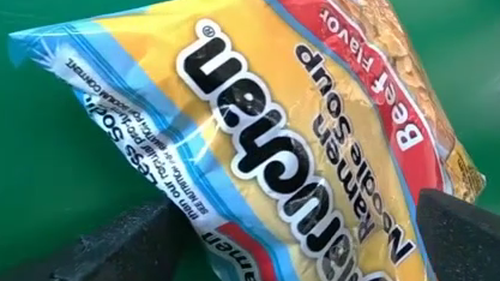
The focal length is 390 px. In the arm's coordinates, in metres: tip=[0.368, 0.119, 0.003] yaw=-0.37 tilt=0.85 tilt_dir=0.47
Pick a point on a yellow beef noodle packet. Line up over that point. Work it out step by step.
Yellow beef noodle packet: pixel (276, 145)
Spot straight below the gripper: (303, 204)
Error right in the picture ~ -0.024 m
Error up in the picture ~ 0.011 m
Picture right, in the arm's axes = (cos(yaw), sin(yaw)) = (cos(-0.37), sin(-0.37)) = (0.932, -0.362)
Picture up, in the arm's axes = (-sin(yaw), cos(yaw)) = (0.362, 0.932)
Move = error right * picture right + error up * picture up = -0.024 * (0.932, -0.362) + 0.011 * (0.362, 0.932) = (-0.018, 0.019) m
New position = tip + move = (0.368, 0.119) + (-0.018, 0.019) = (0.350, 0.138) m
Length of the move = sqrt((-0.018)**2 + 0.019**2) = 0.026 m
Already lined up (within 0.02 m)? 0.026 >= 0.02, so no
